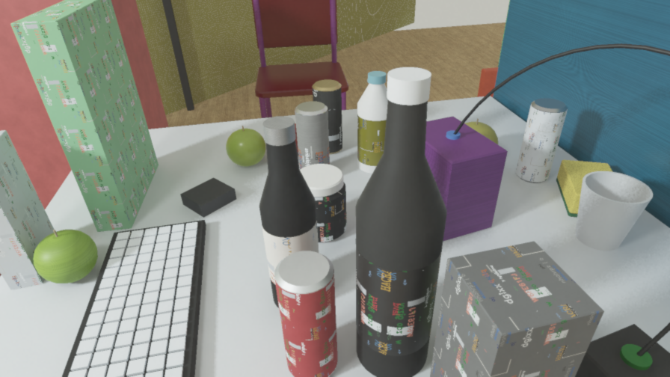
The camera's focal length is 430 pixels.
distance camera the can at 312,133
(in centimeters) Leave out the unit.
69.2
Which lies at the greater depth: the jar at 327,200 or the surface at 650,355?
jar at 327,200
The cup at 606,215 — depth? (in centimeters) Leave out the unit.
54.9
